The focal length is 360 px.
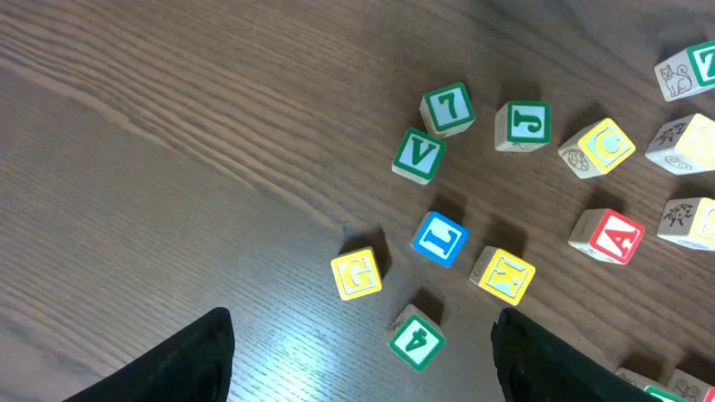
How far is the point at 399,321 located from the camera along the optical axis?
0.268 m

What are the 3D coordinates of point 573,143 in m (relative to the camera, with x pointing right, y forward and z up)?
(0.153, 0.258, 0.042)

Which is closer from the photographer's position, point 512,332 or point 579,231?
point 512,332

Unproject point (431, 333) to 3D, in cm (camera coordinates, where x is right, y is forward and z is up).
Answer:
(5.0, 25.0, -9.1)

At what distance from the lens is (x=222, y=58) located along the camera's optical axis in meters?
0.303

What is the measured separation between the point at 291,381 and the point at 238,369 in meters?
0.043

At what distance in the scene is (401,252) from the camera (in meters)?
0.284

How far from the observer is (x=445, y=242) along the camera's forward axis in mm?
253

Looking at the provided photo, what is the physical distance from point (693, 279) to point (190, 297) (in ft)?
1.275

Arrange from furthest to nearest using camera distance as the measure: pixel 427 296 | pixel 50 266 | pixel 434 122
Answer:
1. pixel 50 266
2. pixel 427 296
3. pixel 434 122

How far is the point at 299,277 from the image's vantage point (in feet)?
0.945

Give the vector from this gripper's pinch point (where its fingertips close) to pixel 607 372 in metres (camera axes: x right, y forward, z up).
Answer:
(0.044, -0.032, 0.004)

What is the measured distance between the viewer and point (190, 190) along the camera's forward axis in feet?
0.977

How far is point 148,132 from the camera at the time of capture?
0.303 m

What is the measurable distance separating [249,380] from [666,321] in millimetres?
322

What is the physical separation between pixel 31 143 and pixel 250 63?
20.3 cm

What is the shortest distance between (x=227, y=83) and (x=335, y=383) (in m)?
0.258

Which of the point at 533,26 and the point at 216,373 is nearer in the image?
the point at 216,373

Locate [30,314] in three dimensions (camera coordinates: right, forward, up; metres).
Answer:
(-0.275, 0.300, -0.094)

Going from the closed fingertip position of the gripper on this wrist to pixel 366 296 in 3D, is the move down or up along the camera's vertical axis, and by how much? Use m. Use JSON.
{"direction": "down", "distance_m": 0.040}

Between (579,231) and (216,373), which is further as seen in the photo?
(579,231)

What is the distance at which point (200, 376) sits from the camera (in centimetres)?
7.9

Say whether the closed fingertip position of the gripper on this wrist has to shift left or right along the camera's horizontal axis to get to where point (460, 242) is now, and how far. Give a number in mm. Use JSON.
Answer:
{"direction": "right", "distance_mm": 71}

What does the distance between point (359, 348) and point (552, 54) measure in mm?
278

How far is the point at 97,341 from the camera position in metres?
0.295

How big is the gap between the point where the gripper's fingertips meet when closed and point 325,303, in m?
0.198

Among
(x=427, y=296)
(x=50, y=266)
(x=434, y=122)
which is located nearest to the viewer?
(x=434, y=122)
